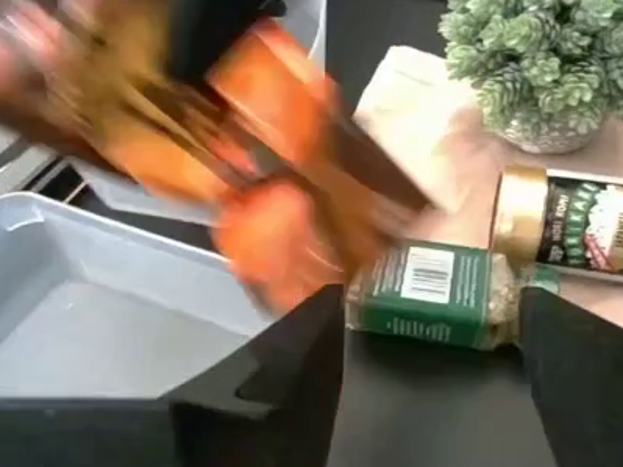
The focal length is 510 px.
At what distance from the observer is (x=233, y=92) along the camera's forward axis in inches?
4.60

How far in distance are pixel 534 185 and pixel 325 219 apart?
0.187 metres

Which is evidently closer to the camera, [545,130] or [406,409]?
[406,409]

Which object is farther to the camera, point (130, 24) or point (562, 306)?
point (130, 24)

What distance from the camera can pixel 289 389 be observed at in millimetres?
66

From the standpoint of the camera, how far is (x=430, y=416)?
0.250 m

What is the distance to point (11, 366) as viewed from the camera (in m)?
0.297

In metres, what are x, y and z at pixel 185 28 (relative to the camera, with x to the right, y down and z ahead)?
(-0.026, -0.043, 0.108)

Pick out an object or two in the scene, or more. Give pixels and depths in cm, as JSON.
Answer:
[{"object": "packet", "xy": [230, 139], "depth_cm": 12.3}]

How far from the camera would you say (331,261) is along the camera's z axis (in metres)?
0.124

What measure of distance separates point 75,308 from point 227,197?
228 mm

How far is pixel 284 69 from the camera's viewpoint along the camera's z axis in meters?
0.118

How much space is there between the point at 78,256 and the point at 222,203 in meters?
0.217

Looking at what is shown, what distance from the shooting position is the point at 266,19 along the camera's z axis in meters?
0.118

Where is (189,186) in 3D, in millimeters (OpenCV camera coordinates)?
(-29, -12, 128)

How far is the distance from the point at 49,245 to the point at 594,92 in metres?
0.332

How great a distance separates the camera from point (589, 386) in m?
0.071

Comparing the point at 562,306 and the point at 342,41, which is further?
the point at 342,41
